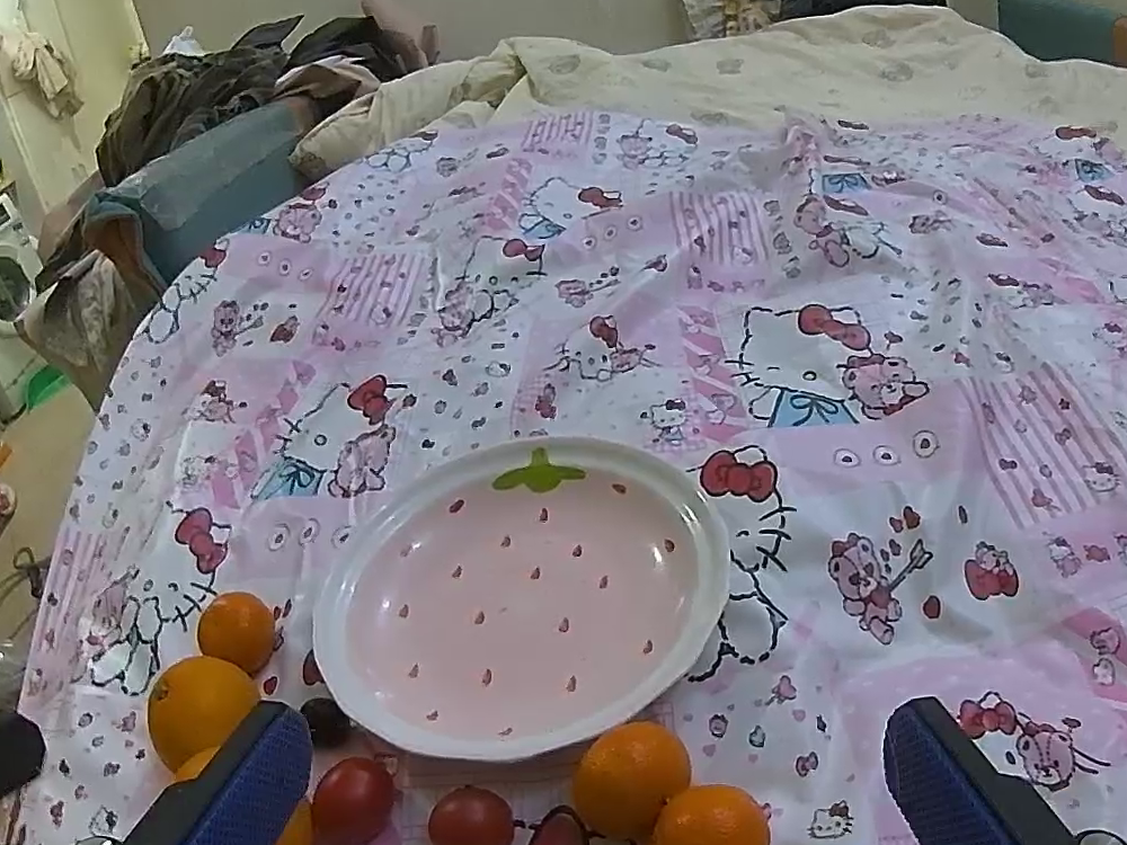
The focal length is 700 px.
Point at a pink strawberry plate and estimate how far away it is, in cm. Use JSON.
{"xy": [535, 590], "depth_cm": 34.6}
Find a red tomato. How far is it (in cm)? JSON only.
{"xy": [354, 799], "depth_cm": 25.2}
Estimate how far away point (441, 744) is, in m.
0.258
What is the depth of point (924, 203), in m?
0.546
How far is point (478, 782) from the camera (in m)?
0.269
